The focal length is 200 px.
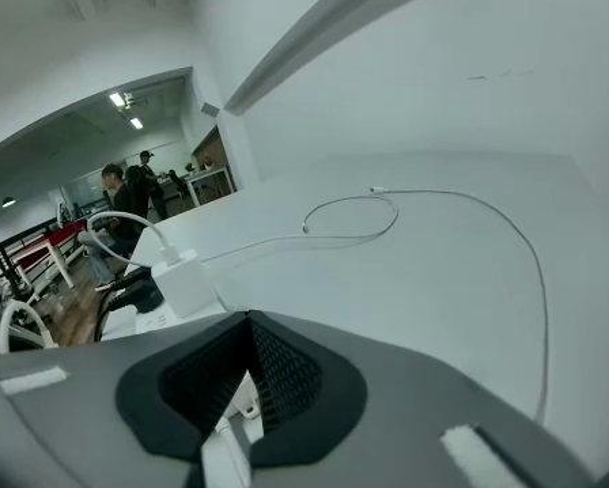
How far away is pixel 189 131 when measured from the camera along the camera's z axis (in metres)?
3.870

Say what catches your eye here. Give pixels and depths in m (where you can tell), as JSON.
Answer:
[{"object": "long thin white cable", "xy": [390, 208]}, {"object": "white charger", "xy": [178, 275], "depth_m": 0.160}]

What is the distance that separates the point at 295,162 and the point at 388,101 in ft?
3.124

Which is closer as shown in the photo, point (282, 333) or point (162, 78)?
point (282, 333)

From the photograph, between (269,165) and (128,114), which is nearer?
(269,165)

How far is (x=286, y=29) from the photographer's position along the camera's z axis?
75.4 cm

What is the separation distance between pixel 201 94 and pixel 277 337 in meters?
2.799

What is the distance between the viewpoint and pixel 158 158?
3.838 metres

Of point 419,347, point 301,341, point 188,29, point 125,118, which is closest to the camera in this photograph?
point 301,341

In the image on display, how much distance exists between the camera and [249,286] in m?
0.258

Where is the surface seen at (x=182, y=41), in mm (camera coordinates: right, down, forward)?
(-1337, -2458, 1434)

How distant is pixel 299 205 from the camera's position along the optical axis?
0.487m

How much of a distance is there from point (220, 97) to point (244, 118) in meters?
0.414

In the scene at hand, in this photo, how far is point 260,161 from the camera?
2.186m

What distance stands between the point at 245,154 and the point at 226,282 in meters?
2.434

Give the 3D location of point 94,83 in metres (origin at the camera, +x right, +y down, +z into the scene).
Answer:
(-2.228, -1.742, 1.034)

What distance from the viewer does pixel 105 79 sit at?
3.594ft

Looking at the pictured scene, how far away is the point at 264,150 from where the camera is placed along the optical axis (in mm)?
1980
